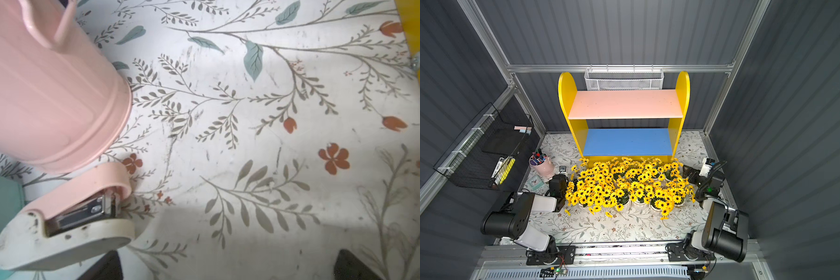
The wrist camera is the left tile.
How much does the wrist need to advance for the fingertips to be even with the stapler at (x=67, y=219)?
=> 23 mm.
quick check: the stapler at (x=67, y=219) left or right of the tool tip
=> Left.
